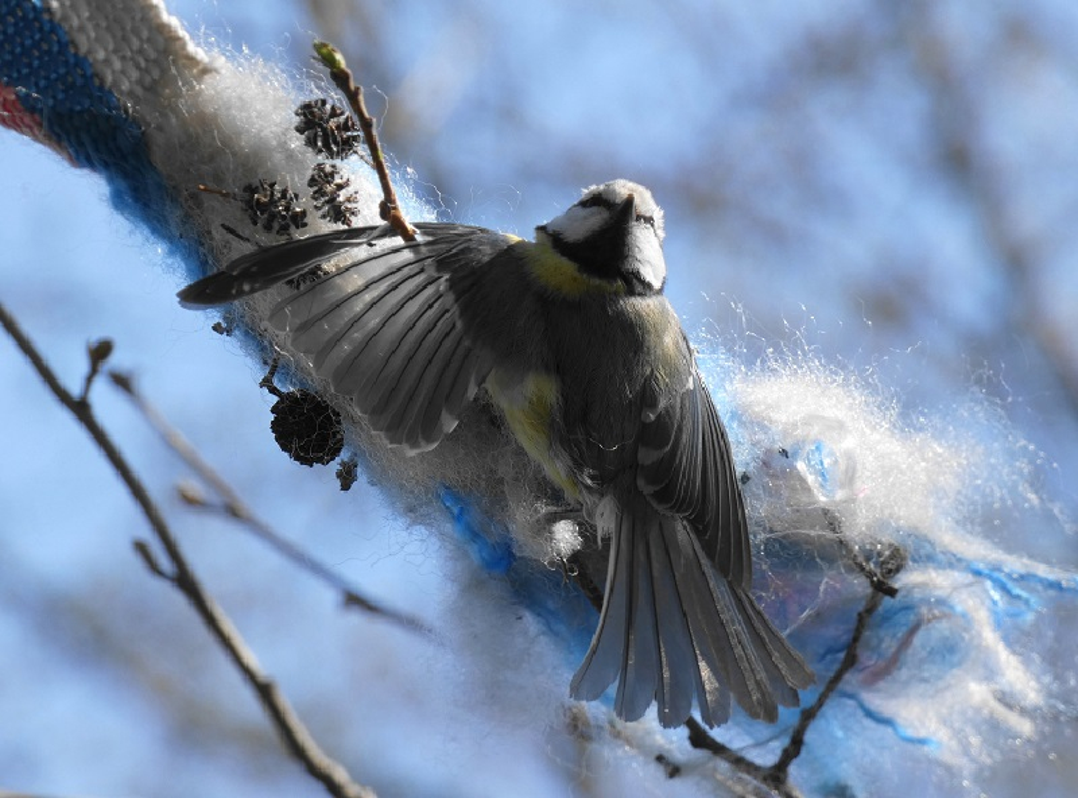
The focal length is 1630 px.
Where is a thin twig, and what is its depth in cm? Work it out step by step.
Pixel: (249, 516)
Endpoints: (109, 376), (427, 632)
Apparent size = sqrt((427 - 109)**2 + (632 - 376)**2) = 408 px
Physical size ~ 8.4 cm
Distance = focal length * physical size / apparent size = 1630 * 8.4 / 408 = 33.6 cm
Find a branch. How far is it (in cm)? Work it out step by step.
Pixel: (368, 135)
Endpoints: (328, 42), (408, 240)
Apparent size = sqrt((408 - 328)**2 + (240 - 42)**2) = 214 px
Physical size ~ 3.6 cm
Distance = focal length * physical size / apparent size = 1630 * 3.6 / 214 = 27.4 cm
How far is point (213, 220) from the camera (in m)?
0.301
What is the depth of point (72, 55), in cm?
28.8
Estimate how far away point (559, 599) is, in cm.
32.2
